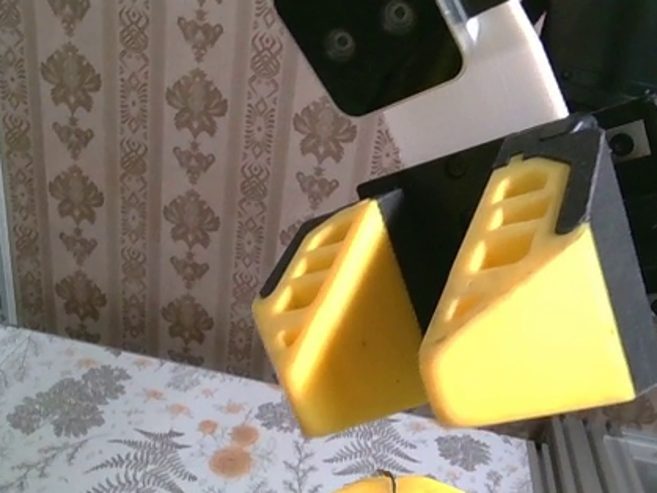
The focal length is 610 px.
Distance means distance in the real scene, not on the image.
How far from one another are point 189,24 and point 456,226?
21.68 inches

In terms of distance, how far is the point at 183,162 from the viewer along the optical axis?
70.3cm

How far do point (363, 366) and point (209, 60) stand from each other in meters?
0.578

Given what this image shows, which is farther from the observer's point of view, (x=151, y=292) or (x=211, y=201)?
(x=151, y=292)

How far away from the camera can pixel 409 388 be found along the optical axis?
0.150 metres

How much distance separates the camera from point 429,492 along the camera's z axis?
0.266ft

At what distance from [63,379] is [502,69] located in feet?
2.105

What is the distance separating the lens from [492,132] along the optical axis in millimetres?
177

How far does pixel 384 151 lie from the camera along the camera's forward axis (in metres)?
0.650

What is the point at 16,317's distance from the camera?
835 millimetres

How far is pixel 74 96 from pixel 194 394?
352 millimetres

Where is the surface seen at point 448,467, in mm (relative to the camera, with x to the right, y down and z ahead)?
(126, 232, 622)

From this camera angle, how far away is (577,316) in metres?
0.103

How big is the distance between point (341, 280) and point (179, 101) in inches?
23.17

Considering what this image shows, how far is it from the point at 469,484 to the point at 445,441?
0.063m

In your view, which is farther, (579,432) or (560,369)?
(579,432)

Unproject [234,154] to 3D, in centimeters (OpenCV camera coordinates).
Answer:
(-10.1, -10.0, 68.7)

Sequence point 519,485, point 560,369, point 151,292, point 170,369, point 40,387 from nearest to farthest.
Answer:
point 560,369 → point 519,485 → point 40,387 → point 170,369 → point 151,292

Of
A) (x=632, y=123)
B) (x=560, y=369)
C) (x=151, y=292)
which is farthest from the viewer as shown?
(x=151, y=292)

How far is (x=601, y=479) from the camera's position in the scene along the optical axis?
628mm

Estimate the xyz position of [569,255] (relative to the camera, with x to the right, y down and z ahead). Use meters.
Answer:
(0.041, 0.001, 0.102)

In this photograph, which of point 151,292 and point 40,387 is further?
point 151,292

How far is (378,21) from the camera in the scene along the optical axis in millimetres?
157
